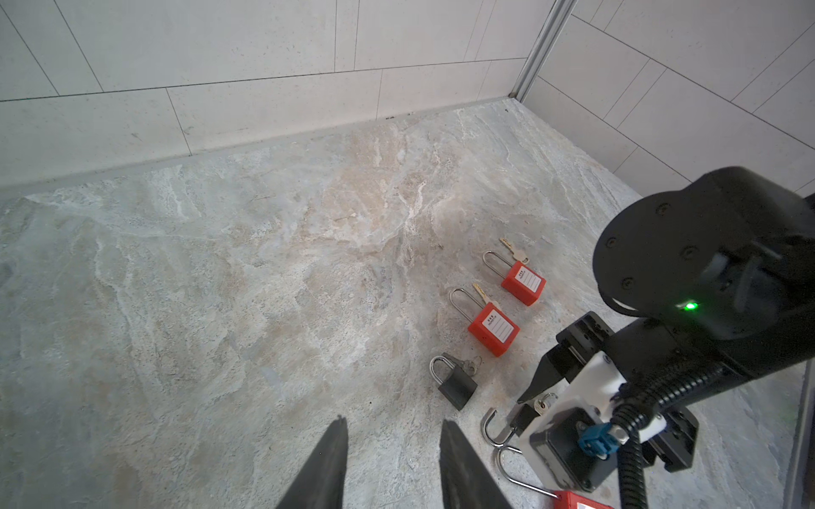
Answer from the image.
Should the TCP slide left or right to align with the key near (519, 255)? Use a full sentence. To reach the key near (519, 255), the hand has to go right.
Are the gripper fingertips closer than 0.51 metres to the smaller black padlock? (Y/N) Y
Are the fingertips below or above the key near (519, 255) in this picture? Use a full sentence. The fingertips appear below the key near (519, 255) in the picture.
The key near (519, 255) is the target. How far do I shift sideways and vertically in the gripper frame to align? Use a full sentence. Aligning the claw with the key near (519, 255) in the gripper frame takes 0.193 metres right and 0.085 metres down.
